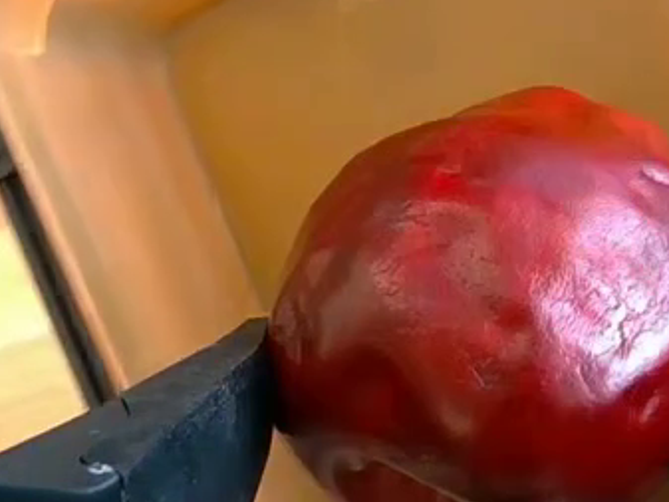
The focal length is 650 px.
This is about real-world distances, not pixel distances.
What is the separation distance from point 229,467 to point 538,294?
47mm

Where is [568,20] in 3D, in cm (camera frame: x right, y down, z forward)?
(7.2, -7.1, 19.1)

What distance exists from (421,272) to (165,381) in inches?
1.41

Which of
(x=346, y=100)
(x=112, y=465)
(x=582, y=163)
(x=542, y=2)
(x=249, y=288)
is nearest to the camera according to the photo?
(x=112, y=465)

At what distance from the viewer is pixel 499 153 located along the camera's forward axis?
0.090m

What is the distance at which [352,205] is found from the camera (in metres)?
0.096

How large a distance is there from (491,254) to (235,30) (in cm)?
17.7

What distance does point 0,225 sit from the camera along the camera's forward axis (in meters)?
0.303

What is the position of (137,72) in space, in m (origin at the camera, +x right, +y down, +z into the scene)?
(-0.068, -0.063, 0.235)

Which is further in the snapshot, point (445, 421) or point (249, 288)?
point (249, 288)

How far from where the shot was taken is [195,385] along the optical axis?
84 mm

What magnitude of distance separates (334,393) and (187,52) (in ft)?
0.598

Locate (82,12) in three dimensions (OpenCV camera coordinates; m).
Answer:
(-0.077, -0.074, 0.208)

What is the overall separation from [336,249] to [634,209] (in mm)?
43

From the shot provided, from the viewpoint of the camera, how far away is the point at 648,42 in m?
0.182

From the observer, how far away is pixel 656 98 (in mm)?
183

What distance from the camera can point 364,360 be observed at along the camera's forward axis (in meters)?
0.088

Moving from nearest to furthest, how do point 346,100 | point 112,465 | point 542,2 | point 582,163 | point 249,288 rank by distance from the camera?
point 112,465
point 582,163
point 542,2
point 346,100
point 249,288

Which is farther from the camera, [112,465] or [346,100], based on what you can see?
[346,100]

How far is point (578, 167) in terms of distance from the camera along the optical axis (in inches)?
3.47

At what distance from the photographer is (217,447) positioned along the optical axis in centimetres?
8.4

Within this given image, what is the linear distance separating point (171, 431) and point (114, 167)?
6.40 inches

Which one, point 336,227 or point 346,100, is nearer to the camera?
point 336,227
